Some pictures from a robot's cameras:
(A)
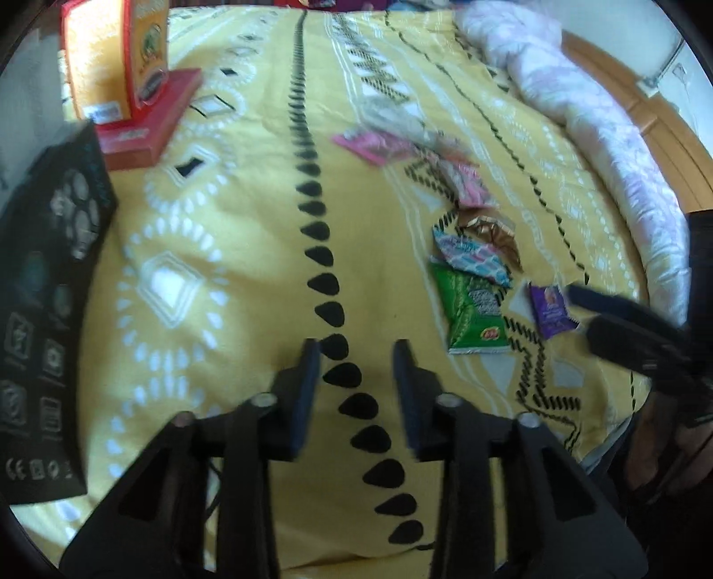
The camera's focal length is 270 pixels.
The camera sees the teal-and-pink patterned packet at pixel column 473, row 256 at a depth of 18.6 centimeters.
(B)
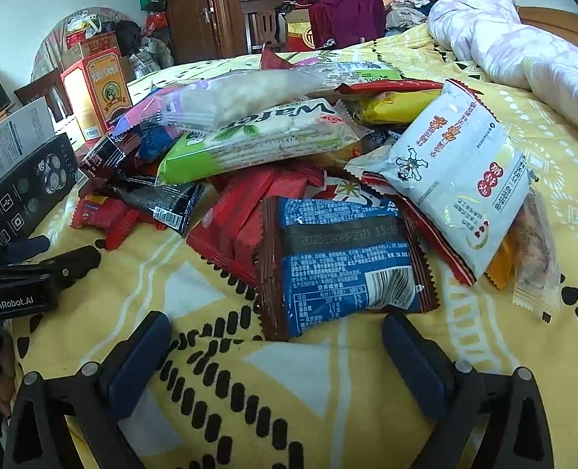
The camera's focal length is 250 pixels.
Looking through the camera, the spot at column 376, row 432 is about 6.0 centimeters away.
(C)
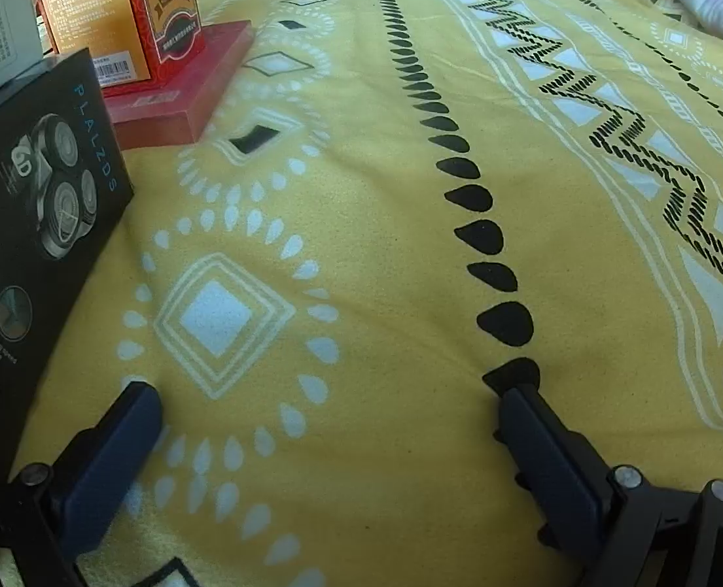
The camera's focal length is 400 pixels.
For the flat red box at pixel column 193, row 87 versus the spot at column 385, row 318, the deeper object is the flat red box at pixel column 193, row 87.
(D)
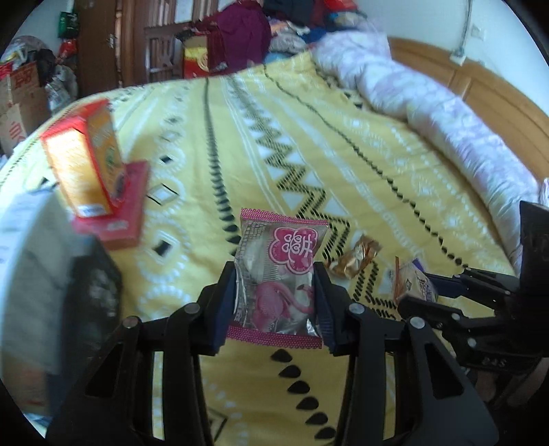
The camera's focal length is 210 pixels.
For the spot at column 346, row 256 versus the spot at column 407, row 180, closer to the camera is the spot at column 346, row 256.
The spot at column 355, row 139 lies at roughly 49.7 centimeters from the camera.
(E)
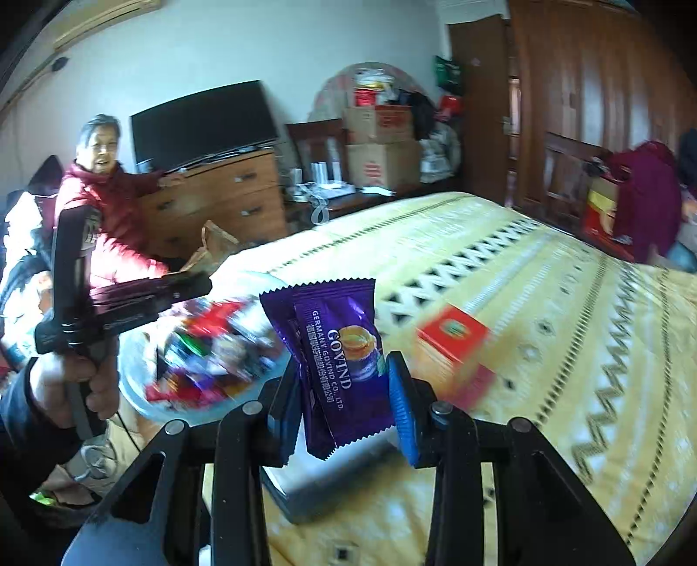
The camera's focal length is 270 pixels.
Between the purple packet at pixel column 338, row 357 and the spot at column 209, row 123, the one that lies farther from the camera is the spot at column 209, row 123.
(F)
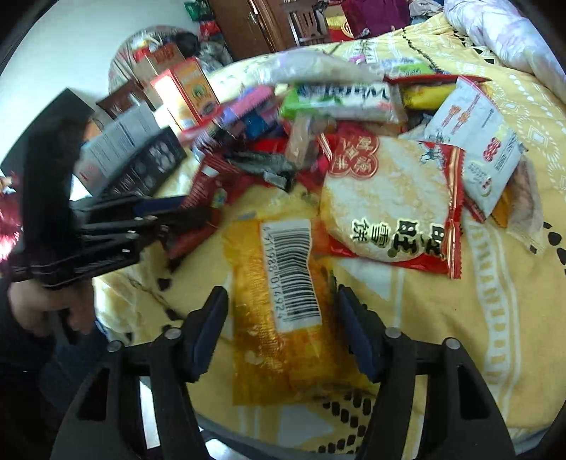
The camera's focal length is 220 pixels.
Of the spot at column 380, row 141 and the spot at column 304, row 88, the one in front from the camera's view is the spot at column 380, row 141.
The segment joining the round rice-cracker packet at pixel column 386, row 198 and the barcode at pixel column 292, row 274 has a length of 6.6 centimeters.
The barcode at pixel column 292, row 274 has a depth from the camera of 10.1 centimeters.
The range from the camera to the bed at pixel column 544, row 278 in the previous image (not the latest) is 61.1 centimeters.
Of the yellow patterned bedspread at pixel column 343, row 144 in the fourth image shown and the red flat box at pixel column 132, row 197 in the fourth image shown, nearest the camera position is the red flat box.
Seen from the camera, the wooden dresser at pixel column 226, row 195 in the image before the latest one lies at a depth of 116.3 centimeters.
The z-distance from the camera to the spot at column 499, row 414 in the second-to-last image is 35.2 centimeters.
